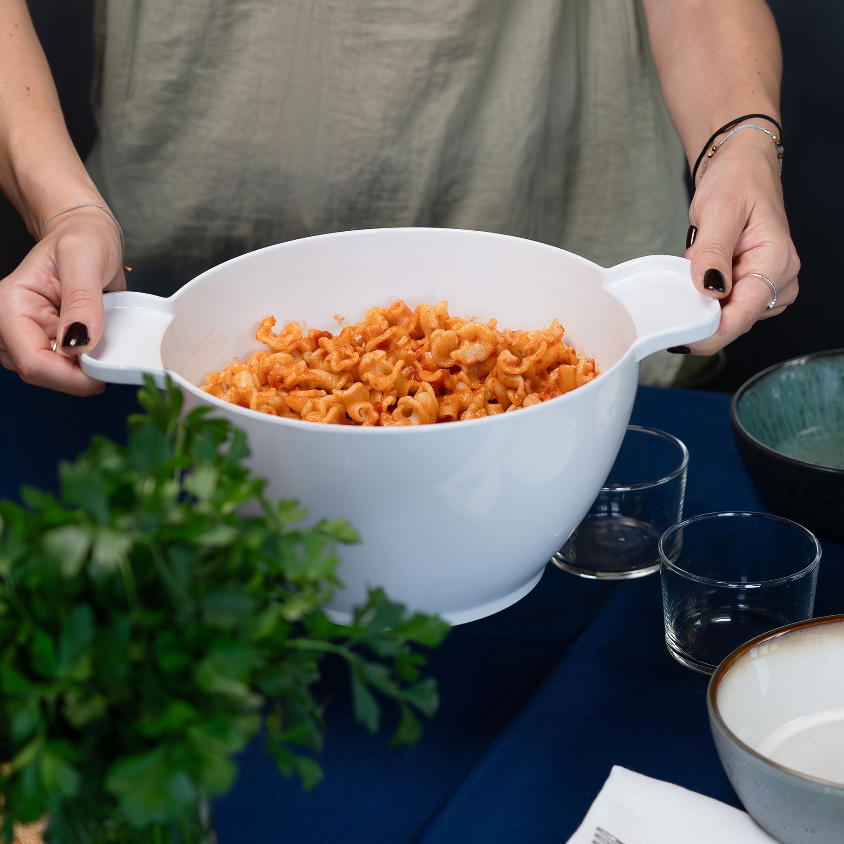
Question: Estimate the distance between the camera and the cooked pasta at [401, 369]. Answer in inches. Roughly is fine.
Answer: Close to 28 in.

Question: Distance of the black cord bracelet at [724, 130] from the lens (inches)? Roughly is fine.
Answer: Roughly 33 in from the viewpoint.

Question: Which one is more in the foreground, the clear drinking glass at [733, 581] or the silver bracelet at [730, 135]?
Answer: Going with the clear drinking glass.

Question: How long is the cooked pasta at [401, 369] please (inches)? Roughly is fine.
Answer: I'd guess 8 in.

